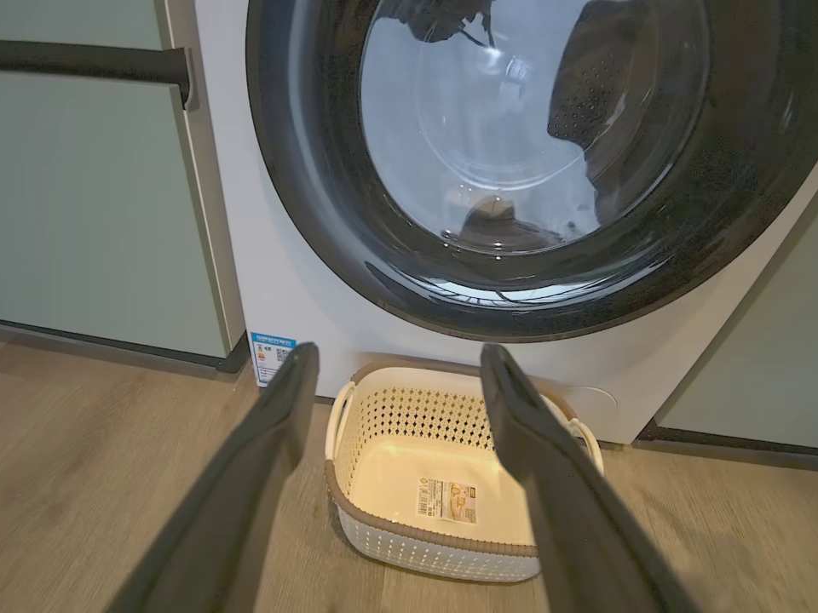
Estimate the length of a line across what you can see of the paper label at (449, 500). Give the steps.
Actual size ≈ 7.6 cm
Edges: (417, 496), (475, 504)
Apparent size = √((475 − 417)² + (504 − 496)²) = 59 px
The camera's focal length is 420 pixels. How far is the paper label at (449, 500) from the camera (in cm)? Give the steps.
Distance from the camera = focal length × actual size / apparent size = 420 × 7.6 / 59 = 54.1 cm
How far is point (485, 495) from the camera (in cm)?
55.8
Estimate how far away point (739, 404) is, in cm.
53.7
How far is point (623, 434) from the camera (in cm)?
60.4
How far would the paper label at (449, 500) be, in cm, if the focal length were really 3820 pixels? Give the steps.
Distance from the camera = focal length × actual size / apparent size = 3820 × 7.6 / 59 = 492.1 cm
